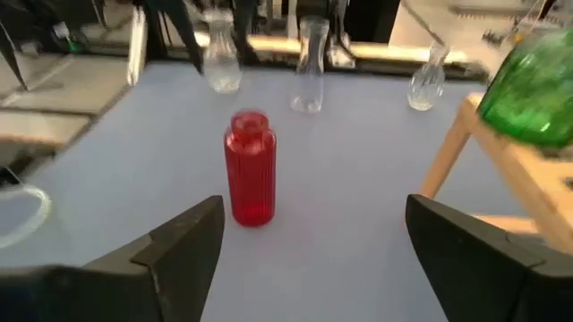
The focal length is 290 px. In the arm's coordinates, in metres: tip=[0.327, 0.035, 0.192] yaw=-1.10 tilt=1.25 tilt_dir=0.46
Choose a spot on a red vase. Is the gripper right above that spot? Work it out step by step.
Red vase: pixel (249, 135)
Spot straight below the gripper: below the image
Offset right in the image: about -0.042 m
Offset up in the image: about 0.151 m
Image right, in the arm's axes = (cos(yaw), sin(yaw)) = (cos(-1.10), sin(-1.10)) = (0.454, -0.891)
Image up, in the arm's axes = (-sin(yaw), cos(yaw)) = (0.891, 0.454)
Move = offset right * image right + offset up * image up = -0.042 * (0.454, -0.891) + 0.151 * (0.891, 0.454) = (0.115, 0.106) m
Target = tip + move = (0.327, 0.035) + (0.115, 0.106) = (0.442, 0.141) m
Length of the move = sqrt(0.115^2 + 0.106^2) = 0.156 m
Lined up (within 0.02 m)? 0.156 >= 0.02, so no
